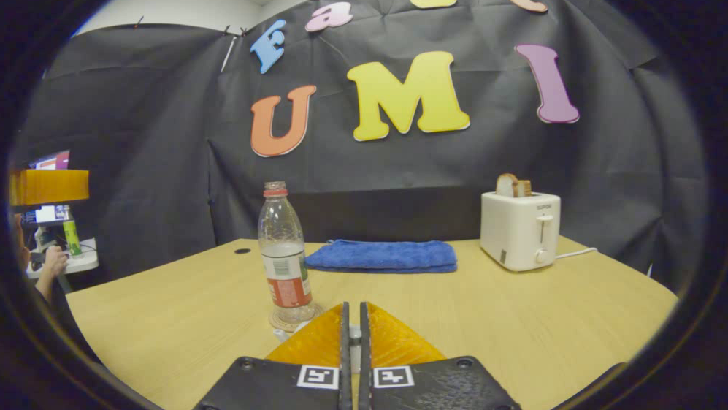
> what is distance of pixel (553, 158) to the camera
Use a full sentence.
Pixel (553, 158) is at a depth of 50.2 cm.
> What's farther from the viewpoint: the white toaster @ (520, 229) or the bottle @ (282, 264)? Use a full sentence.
Given the white toaster @ (520, 229) and the bottle @ (282, 264), the farther one from the lens is the white toaster.
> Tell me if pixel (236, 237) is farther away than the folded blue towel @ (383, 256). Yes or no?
Yes.
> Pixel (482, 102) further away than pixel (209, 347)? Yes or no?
Yes.
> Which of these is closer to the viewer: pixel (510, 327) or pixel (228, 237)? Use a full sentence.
Measured from the camera, the closer of pixel (510, 327) and pixel (228, 237) is pixel (510, 327).
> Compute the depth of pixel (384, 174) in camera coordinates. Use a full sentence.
Measured from the camera, pixel (384, 174) is 69.6 cm away.
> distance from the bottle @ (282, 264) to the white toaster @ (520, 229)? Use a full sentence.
As the crow flies, the bottle @ (282, 264) to the white toaster @ (520, 229) is 42.0 cm.
